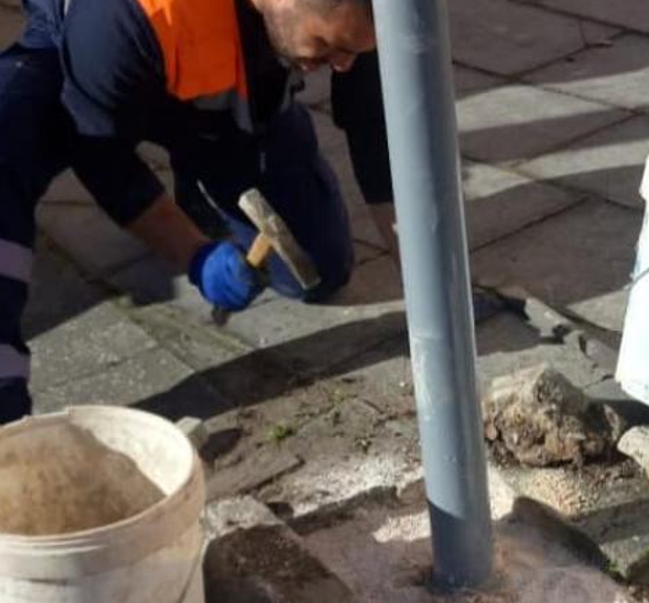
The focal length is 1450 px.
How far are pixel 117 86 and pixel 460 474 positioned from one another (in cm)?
113

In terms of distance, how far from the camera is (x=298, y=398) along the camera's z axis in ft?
10.8

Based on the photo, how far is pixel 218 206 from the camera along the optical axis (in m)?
3.79

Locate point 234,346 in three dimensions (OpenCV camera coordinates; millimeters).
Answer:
(-219, 109, 3541)

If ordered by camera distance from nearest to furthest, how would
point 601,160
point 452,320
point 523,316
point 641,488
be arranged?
1. point 452,320
2. point 641,488
3. point 523,316
4. point 601,160

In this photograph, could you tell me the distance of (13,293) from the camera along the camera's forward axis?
3105 mm

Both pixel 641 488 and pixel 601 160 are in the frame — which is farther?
pixel 601 160

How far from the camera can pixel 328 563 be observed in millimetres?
2721

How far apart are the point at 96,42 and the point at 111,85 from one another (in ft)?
0.31

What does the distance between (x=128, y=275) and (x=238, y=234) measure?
333mm

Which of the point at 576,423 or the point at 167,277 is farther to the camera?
the point at 167,277

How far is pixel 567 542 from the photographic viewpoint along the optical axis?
2.74 metres

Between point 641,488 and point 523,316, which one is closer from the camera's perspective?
point 641,488

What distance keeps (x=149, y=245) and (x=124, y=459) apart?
1163 millimetres

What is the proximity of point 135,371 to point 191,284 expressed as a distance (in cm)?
38

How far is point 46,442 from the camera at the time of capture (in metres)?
2.54

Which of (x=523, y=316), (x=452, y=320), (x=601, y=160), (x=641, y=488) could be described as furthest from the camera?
(x=601, y=160)

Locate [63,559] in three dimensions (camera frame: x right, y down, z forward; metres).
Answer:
(-0.38, 0.38, 2.16)

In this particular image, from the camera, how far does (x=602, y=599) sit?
2587 millimetres

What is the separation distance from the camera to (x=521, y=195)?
13.5 feet

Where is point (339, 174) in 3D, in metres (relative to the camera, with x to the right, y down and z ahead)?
(0.05, -0.39, 4.40)

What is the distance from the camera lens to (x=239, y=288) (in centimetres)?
328

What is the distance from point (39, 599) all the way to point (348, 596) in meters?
0.59
